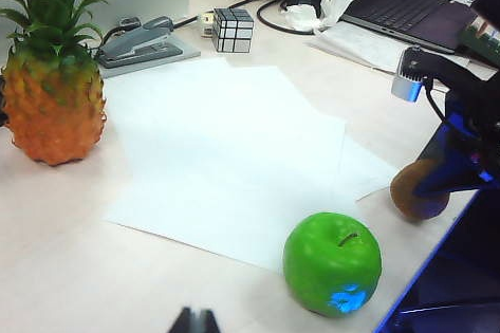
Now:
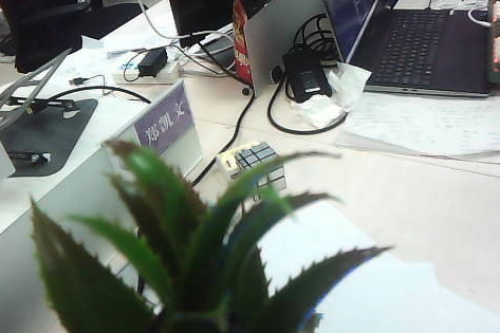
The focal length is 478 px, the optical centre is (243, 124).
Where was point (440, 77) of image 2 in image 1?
[418, 30]
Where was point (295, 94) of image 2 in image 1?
[288, 5]
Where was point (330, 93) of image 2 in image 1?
[319, 14]
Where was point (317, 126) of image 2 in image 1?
[296, 28]
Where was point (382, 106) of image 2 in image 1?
[359, 35]
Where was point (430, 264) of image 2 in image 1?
[344, 122]
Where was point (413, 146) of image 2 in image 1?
[371, 61]
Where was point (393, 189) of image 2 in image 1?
[339, 78]
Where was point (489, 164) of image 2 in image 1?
hidden
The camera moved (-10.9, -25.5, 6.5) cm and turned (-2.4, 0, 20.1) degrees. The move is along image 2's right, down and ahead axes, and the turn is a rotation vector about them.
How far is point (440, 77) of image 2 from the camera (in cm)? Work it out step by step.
Same point in image 1: (418, 30)
Lens distortion: small
With the camera's turn undone = (418, 30) rotated by (2.4, 0, -20.1) degrees = (373, -46)
Shift in y = -46 - 77 = -123 px
Pixels from centre = -46 - 124 = -170 px
Depth = (focal length × move down - pixels from centre × move ahead) / shift = (478 × (-25.5) - (-170) × 6.5) / (-123) = (-12189 - (-1105)) / (-123) = -11084 / (-123) = 90.1 cm
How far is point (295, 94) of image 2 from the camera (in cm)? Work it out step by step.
Same point in image 1: (288, 5)
Lens distortion: small
With the camera's turn undone = (288, 5) rotated by (2.4, 0, -20.1) degrees = (241, -24)
Shift in y = -24 - 94 = -118 px
Pixels from centre = -24 - 124 = -148 px
Depth = (focal length × move down - pixels from centre × move ahead) / shift = (478 × (-25.5) - (-148) × 6.5) / (-118) = (-12189 - (-962)) / (-118) = -11227 / (-118) = 95.1 cm
